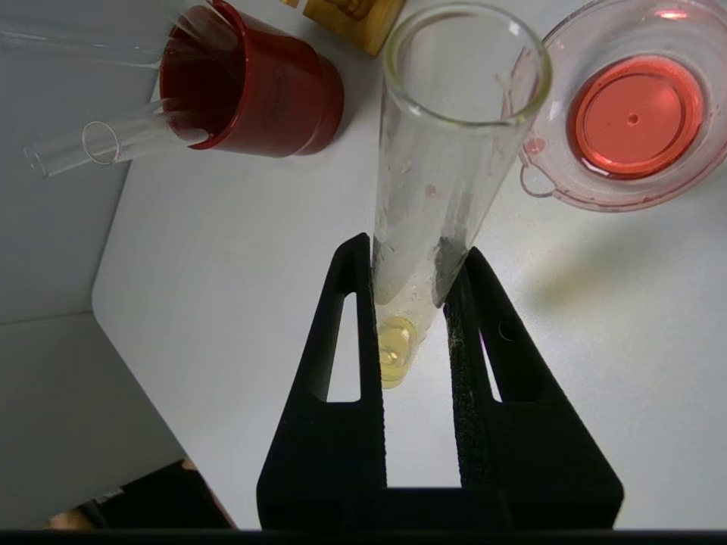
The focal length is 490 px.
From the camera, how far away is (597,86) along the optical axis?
23.9cm

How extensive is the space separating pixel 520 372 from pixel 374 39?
0.267 m

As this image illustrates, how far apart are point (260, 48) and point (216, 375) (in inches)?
11.28

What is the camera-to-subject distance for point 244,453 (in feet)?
1.388

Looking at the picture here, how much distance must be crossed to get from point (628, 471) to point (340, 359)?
0.610 feet

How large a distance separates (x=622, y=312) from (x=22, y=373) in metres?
0.632

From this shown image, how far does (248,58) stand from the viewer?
0.827ft

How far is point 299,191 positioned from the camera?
361 millimetres

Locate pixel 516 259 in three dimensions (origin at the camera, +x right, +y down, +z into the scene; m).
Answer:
(0.085, -0.007, 0.271)

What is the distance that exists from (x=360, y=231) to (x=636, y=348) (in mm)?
178

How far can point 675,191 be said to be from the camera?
0.738ft

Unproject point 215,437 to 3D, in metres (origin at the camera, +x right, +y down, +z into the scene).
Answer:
(-0.135, 0.151, 0.446)

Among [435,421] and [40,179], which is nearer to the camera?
[435,421]

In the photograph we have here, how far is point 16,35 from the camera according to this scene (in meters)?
0.362

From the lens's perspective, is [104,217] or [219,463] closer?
[219,463]

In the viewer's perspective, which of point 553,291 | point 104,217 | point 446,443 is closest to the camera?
point 553,291

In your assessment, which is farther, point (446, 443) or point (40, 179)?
point (40, 179)

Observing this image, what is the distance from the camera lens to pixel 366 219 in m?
0.329

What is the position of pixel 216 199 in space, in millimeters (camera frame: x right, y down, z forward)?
(-126, -63, 418)

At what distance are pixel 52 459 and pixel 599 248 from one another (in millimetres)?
792

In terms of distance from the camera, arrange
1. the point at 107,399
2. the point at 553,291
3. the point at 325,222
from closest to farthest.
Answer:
1. the point at 553,291
2. the point at 325,222
3. the point at 107,399

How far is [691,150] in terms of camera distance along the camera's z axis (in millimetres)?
219

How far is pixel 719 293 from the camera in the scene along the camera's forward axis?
0.218 metres
